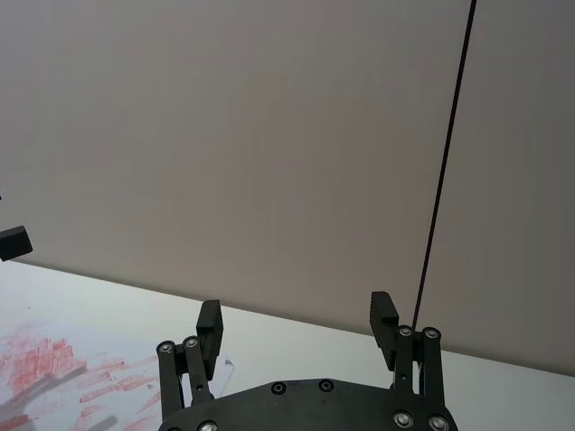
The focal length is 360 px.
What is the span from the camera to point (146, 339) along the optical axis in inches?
17.44

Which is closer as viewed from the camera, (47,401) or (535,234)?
(47,401)

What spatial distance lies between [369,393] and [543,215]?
1.245ft

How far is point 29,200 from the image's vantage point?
556 millimetres

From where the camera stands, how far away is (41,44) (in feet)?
1.545

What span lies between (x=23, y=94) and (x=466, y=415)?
27.09 inches

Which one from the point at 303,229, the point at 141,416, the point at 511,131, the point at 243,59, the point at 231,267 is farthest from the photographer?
the point at 231,267

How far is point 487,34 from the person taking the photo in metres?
0.342

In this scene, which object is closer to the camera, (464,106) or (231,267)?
(464,106)

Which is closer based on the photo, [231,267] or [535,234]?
[535,234]

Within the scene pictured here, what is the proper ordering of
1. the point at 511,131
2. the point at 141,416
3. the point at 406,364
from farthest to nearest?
the point at 511,131 → the point at 141,416 → the point at 406,364

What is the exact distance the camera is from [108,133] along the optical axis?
0.486 m

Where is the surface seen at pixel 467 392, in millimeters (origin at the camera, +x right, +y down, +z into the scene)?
(198, 195, 385)

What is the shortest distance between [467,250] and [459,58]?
8.35 inches

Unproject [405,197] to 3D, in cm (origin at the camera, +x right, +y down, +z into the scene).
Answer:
(13.7, -2.1, 41.3)

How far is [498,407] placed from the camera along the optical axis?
0.370 meters

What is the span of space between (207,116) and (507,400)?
1.556 feet

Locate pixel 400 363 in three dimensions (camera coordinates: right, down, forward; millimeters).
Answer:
(45, 60, 142)

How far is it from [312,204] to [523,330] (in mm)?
297

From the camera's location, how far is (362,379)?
15.55 inches

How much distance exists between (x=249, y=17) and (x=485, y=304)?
0.434 meters

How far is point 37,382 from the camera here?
1.234ft

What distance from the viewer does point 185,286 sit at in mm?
528
